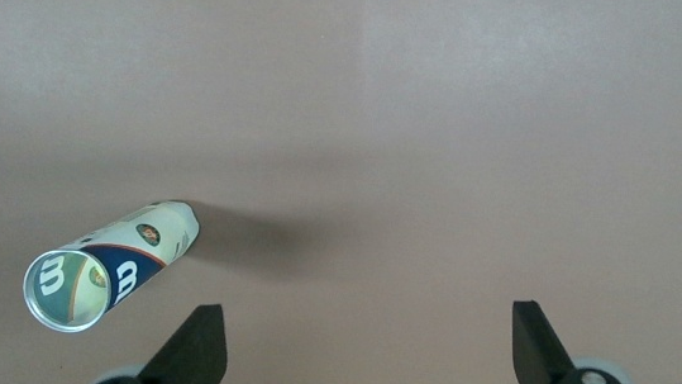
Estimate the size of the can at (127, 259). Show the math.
Real span: about 19.7 cm
Endpoints: (29, 309), (197, 224)
Span in the image = sqrt((197 - 29)^2 + (309 - 224)^2) = 188 px
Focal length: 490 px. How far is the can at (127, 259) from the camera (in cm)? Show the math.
Distance from the camera = focal length * real span / span in the image = 490 * 19.7 / 188 = 51.3 cm
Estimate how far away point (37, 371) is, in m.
0.658
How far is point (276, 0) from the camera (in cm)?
60.6
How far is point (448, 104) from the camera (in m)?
0.617
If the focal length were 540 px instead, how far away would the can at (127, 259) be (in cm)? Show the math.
Distance from the camera = focal length * real span / span in the image = 540 * 19.7 / 188 = 56.6 cm
